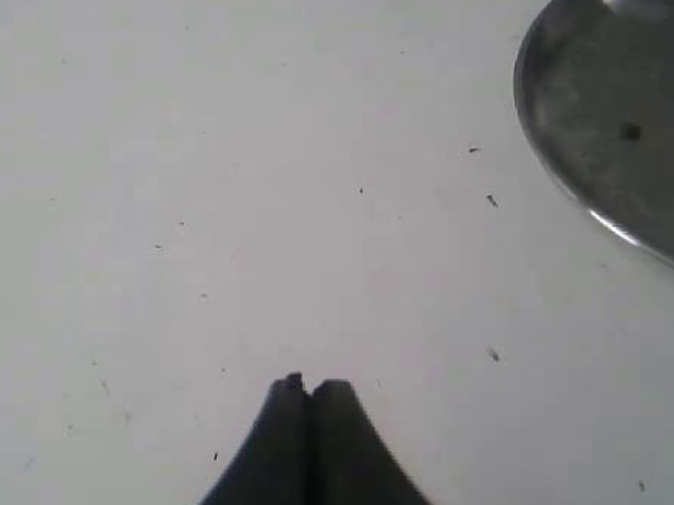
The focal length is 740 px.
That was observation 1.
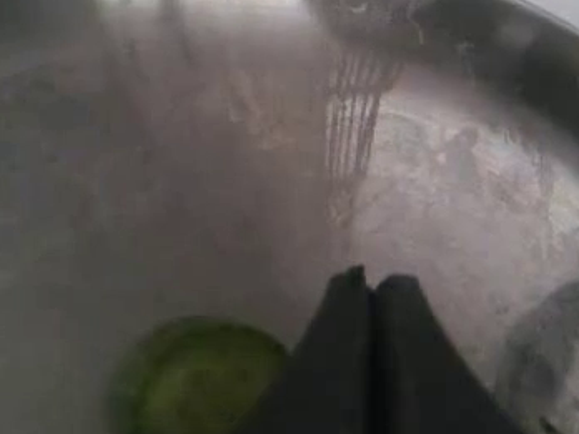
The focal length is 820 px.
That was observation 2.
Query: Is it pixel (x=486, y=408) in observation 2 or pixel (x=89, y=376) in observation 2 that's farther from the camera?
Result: Given pixel (x=486, y=408) in observation 2 and pixel (x=89, y=376) in observation 2, the farther one from the lens is pixel (x=89, y=376) in observation 2.
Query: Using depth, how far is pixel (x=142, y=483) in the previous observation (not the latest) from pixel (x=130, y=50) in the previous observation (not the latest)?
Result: Between pixel (x=142, y=483) in the previous observation (not the latest) and pixel (x=130, y=50) in the previous observation (not the latest), the distance is 27 cm.
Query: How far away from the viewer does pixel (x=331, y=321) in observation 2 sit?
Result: The camera is separated from pixel (x=331, y=321) in observation 2 by 10 cm.
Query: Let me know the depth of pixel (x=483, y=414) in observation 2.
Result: Along the camera's viewing axis, pixel (x=483, y=414) in observation 2 is 8 cm out.
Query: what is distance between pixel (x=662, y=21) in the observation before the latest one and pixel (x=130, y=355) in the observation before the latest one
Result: The distance of pixel (x=662, y=21) in the observation before the latest one from pixel (x=130, y=355) in the observation before the latest one is about 28 cm.
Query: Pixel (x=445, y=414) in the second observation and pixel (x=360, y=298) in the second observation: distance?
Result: From pixel (x=445, y=414) in the second observation to pixel (x=360, y=298) in the second observation it is 3 cm.
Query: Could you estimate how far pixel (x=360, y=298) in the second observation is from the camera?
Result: The camera is separated from pixel (x=360, y=298) in the second observation by 11 cm.
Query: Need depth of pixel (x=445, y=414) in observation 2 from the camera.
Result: Relative to the camera, pixel (x=445, y=414) in observation 2 sits at a depth of 8 cm.
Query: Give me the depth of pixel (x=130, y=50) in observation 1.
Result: The estimated depth of pixel (x=130, y=50) in observation 1 from the camera is 42 cm.
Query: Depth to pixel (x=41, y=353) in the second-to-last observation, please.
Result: The camera is separated from pixel (x=41, y=353) in the second-to-last observation by 27 cm.
